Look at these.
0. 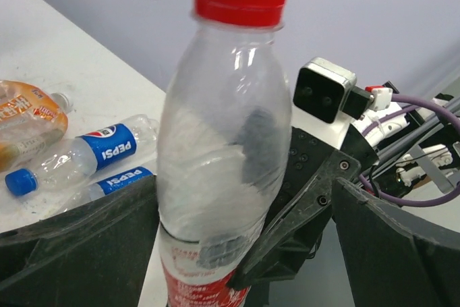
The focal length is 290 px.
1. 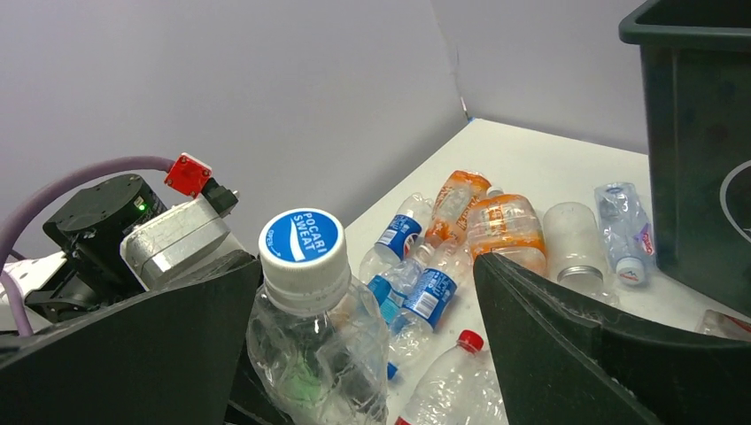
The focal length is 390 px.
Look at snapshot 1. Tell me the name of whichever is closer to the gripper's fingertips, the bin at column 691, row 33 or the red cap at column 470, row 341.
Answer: The bin.
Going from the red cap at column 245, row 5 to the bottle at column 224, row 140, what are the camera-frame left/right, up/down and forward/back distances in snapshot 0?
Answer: 0.8 cm to the left; 3.9 cm down; 1.7 cm forward.
